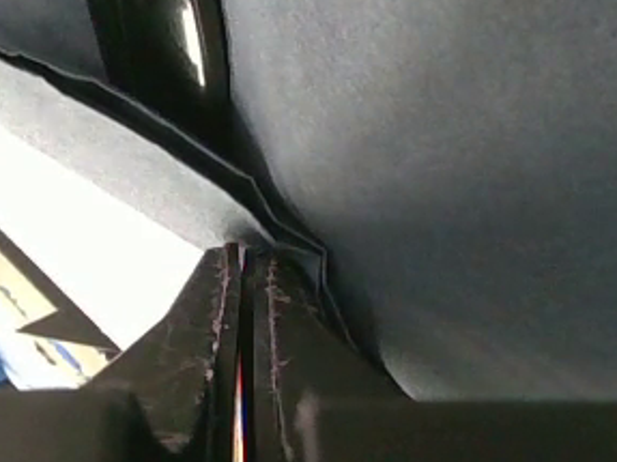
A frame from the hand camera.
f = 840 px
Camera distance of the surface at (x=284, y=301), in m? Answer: Roughly 0.115 metres
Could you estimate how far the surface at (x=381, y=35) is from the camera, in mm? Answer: Roughly 90 millimetres
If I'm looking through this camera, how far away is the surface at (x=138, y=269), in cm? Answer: Roughly 23.4 centimetres
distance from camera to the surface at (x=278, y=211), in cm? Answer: Roughly 13.6 centimetres
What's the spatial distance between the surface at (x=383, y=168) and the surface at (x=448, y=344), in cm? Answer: Roughly 3.3 centimetres
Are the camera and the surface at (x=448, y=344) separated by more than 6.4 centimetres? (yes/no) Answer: Yes
